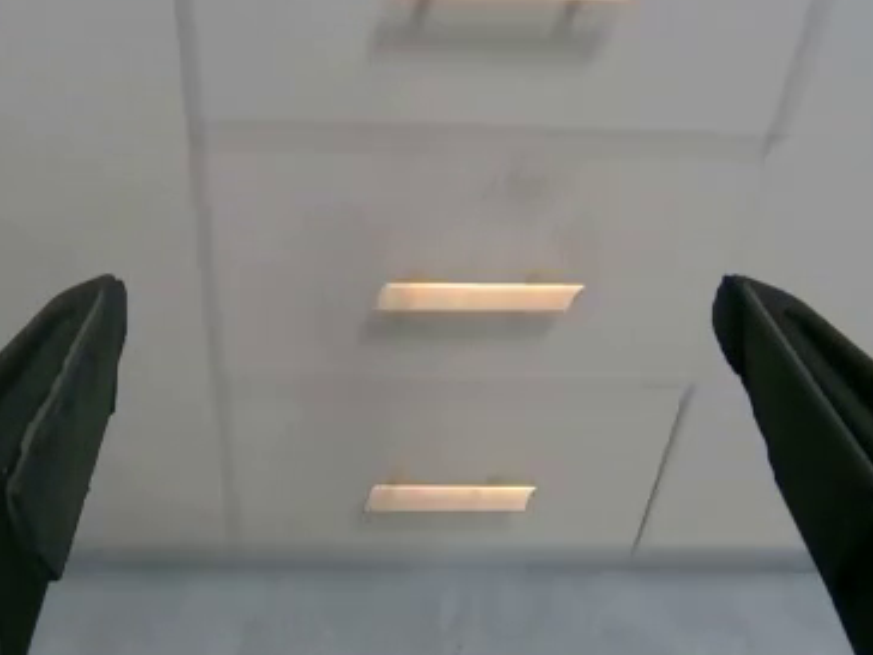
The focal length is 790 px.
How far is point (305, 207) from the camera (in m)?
0.574
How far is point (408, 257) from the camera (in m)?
0.601
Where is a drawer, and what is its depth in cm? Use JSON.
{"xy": [336, 437], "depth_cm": 71.8}
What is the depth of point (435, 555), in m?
0.835
